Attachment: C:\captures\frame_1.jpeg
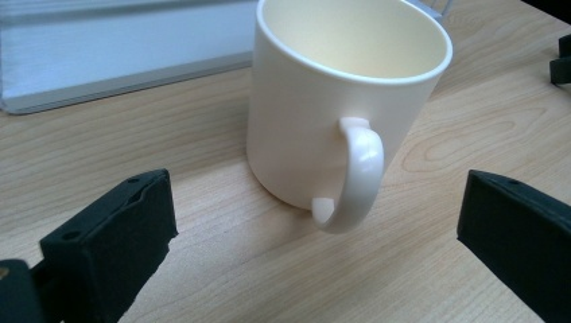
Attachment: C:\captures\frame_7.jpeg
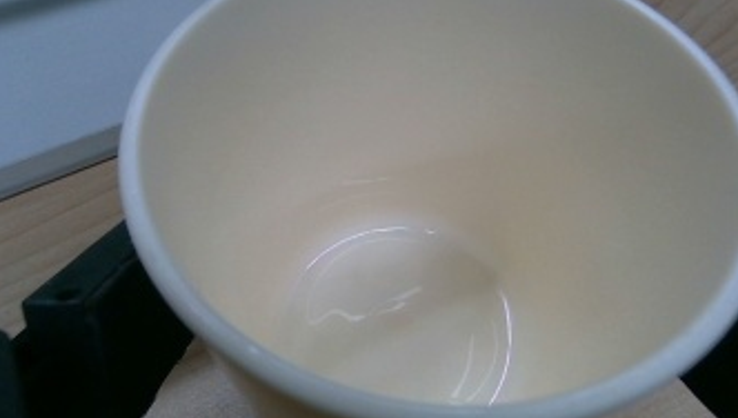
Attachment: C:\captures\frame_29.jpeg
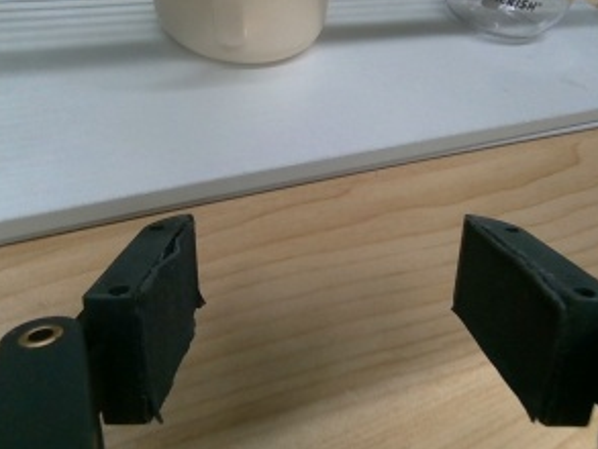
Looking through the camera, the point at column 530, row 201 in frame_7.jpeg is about one hundred thirteen millimetres away.
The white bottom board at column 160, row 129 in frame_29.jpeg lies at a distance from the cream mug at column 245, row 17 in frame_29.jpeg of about sixty-one millimetres.
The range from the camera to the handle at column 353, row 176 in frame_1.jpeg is ninety-two millimetres.
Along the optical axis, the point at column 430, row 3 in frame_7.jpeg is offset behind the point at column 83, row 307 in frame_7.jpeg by thirty-two millimetres.
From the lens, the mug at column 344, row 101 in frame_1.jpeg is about one hundred two millimetres away.
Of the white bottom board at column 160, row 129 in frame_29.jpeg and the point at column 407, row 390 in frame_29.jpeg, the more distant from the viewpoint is the white bottom board at column 160, row 129 in frame_29.jpeg.
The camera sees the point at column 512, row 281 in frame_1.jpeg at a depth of seventy-one millimetres.
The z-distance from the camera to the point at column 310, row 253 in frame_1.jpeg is one hundred fifty-two millimetres.
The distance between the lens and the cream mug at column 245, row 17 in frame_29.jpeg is one hundred eighty-seven millimetres.
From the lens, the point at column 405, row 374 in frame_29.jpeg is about one hundred forty-five millimetres away.
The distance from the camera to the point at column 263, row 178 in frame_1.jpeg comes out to one hundred sixty-two millimetres.
